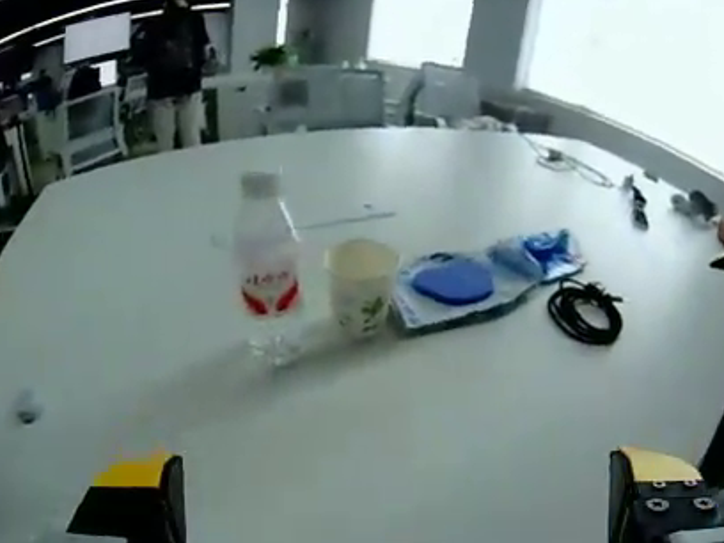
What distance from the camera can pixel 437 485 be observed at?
0.788 ft

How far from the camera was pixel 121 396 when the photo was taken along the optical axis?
10.99 inches

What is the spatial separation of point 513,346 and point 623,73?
245.8 cm

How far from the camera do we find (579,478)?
23.8 centimetres

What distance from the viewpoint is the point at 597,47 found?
1.833m

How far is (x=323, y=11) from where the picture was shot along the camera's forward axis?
4687 millimetres

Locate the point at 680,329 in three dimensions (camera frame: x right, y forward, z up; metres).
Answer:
(0.475, 0.410, -0.077)

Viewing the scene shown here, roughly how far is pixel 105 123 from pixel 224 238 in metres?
2.339

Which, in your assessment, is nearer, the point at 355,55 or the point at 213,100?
the point at 213,100

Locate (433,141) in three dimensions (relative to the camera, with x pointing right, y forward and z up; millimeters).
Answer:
(217, 1105, 406)

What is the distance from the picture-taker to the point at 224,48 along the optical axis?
183.54 inches

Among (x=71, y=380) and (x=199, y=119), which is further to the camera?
(x=199, y=119)

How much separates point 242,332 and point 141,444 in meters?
0.154

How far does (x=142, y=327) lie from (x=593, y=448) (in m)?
0.464

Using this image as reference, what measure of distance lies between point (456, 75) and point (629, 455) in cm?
243.9

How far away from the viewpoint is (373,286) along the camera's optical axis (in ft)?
1.073

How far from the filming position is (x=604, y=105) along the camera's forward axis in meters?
1.954

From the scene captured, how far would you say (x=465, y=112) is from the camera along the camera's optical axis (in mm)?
2160

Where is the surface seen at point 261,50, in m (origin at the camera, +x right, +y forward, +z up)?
(-0.987, 3.092, 2.132)

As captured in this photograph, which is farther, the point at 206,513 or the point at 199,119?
the point at 199,119

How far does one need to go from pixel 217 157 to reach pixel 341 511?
85.5cm

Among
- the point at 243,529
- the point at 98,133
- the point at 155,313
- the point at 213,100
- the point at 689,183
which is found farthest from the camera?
the point at 213,100

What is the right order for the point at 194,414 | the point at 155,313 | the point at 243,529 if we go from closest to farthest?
the point at 243,529
the point at 194,414
the point at 155,313
